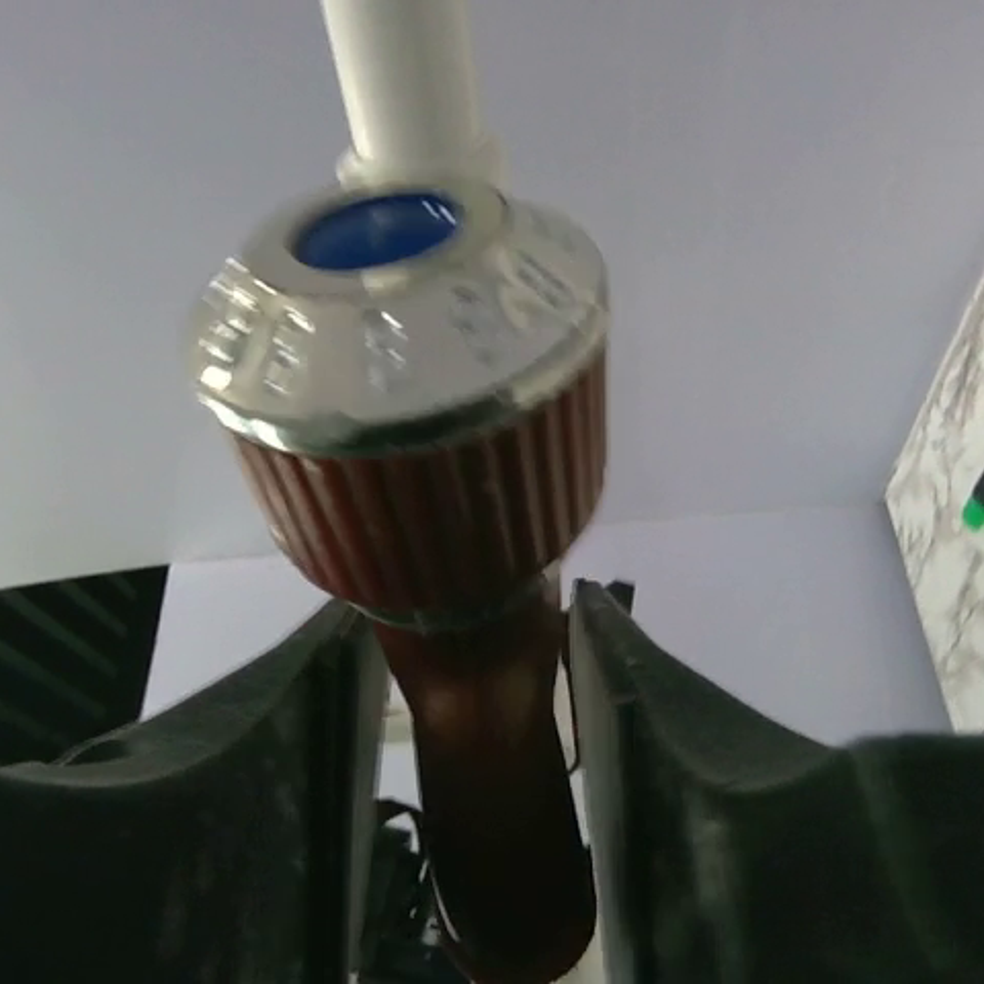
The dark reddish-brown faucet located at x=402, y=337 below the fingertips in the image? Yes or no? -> No.
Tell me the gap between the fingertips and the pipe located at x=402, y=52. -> My estimate: 3.7 inches.
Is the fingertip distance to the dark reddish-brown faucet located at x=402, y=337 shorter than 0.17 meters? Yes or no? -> Yes.
